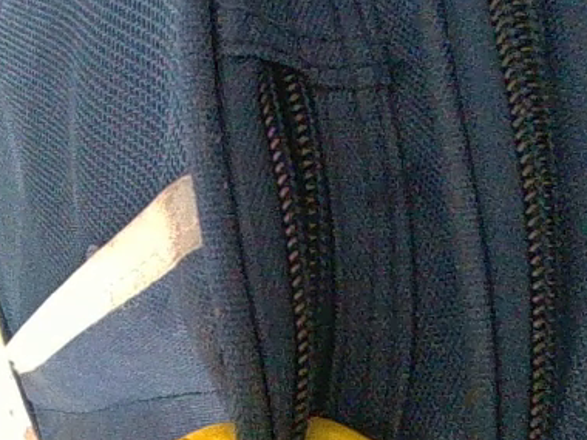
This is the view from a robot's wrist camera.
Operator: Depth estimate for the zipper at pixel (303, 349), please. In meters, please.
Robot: 0.080 m
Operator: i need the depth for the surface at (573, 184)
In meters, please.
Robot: 0.087 m
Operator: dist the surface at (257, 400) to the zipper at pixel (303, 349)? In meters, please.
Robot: 0.009 m
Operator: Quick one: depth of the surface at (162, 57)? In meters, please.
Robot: 0.084 m
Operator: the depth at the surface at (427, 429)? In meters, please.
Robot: 0.091 m
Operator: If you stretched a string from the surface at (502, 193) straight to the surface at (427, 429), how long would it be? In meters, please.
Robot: 0.037 m
